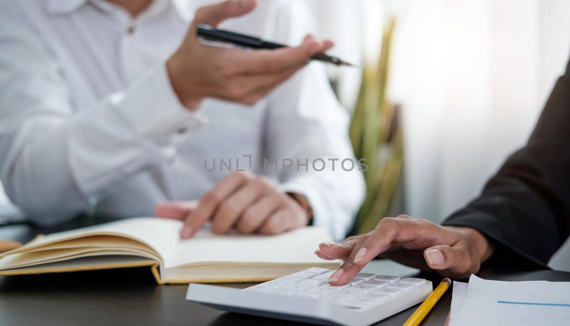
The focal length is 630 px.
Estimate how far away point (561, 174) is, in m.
0.462
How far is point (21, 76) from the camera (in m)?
0.740
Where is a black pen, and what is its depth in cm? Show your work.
Pixel: (253, 42)
Edges: (198, 30), (352, 65)
Size in the image = √((352 - 198)² + (65 - 30)²) = 158 px
True size ≈ 13.0 cm
Depth = focal length · true size / size in the image = 630 · 13.0 / 158 = 51.8 cm
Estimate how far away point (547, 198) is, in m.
0.459
